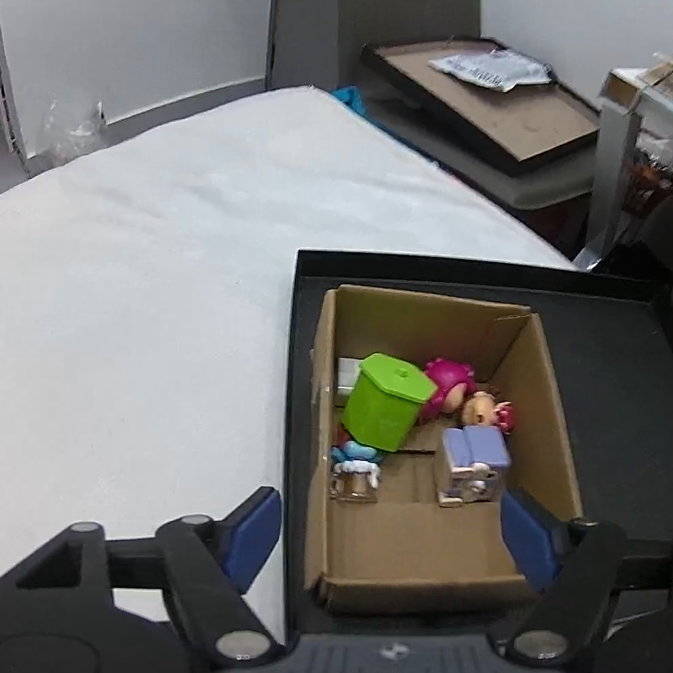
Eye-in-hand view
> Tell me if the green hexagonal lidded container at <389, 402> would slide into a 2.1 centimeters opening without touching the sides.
no
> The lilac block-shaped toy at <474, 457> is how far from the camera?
34.2 centimeters
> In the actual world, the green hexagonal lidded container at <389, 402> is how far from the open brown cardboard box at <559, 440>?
11.5 centimeters
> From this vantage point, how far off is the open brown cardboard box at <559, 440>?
31.6 centimeters
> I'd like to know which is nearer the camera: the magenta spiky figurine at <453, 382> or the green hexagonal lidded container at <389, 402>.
the green hexagonal lidded container
